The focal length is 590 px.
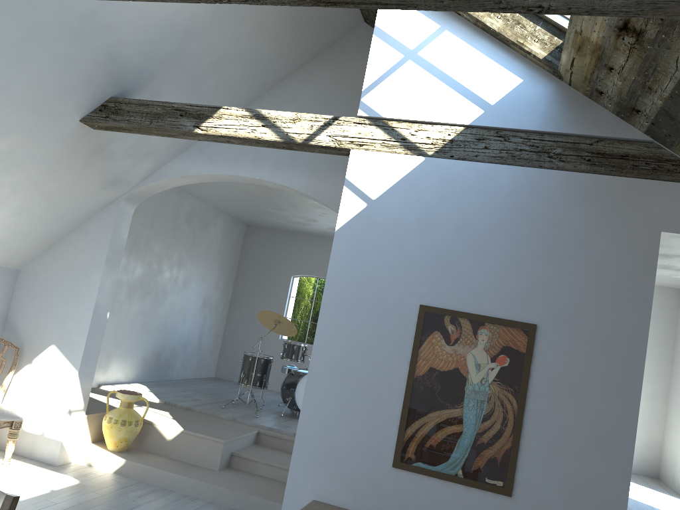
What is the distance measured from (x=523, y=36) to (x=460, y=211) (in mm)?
1224

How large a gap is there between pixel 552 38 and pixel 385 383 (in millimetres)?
2500

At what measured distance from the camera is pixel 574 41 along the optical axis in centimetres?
337

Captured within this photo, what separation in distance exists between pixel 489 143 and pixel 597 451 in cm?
204

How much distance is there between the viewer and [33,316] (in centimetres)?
613

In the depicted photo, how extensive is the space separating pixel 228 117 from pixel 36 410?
3.70 metres

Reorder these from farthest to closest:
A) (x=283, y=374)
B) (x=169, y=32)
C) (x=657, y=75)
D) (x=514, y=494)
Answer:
(x=283, y=374) > (x=169, y=32) > (x=514, y=494) > (x=657, y=75)

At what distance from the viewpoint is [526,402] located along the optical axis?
3.61 metres

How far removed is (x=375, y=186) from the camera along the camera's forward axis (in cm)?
409

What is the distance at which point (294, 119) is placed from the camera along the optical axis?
4.35 m

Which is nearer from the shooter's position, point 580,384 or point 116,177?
point 580,384

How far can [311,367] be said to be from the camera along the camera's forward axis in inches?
157

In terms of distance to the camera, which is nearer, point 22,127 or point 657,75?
point 657,75

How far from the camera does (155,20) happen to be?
437 centimetres

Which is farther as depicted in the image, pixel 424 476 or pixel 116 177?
pixel 116 177

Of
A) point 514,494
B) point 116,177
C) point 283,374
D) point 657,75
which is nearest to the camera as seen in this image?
point 657,75

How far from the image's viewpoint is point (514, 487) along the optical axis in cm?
354

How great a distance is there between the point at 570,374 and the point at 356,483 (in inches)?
59.0

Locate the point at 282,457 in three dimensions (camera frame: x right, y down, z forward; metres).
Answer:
(-0.64, 2.25, 6.56)

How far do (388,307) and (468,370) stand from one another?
2.14ft

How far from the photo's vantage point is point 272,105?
19.1 ft

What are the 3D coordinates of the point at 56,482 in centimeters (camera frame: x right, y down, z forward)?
(-256, 206, 532)

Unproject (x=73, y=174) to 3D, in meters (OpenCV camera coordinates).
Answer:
(-2.44, -0.73, 5.40)
